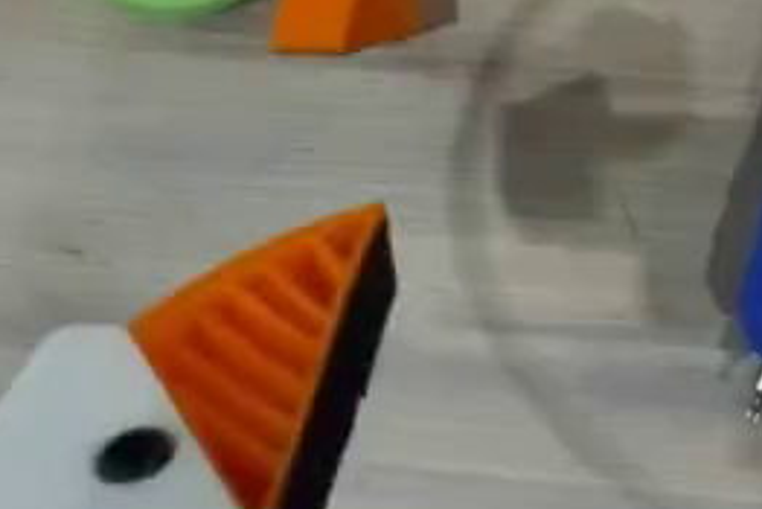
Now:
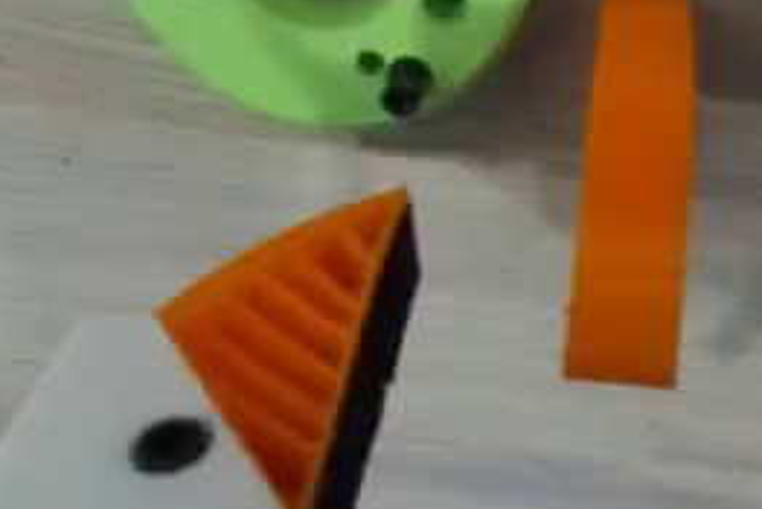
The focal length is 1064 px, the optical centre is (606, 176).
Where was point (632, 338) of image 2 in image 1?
[315, 24]
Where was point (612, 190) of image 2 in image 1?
out of view
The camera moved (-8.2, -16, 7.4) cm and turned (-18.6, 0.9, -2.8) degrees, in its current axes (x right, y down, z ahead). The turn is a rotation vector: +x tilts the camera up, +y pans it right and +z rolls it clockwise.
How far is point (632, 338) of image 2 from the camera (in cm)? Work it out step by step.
In image 1: (315, 24)
Lens distortion: small
With the camera's turn undone = (315, 24) rotated by (18.6, -0.9, 2.8) degrees = (281, -379)
Shift in y = -379 − 338 = -717 px
Pixels from centre = -379 − 176 = -555 px
Depth = (focal length × move down − pixels from centre × move ahead) / shift = (1064 × (-16) − (-555) × 7.4) / (-717) = (-17024 − (-4107)) / (-717) = -12917 / (-717) = 18.0 cm
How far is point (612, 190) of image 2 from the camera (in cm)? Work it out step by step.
In image 1: out of view, so can't triangulate
Depth ≈ 18.8 cm
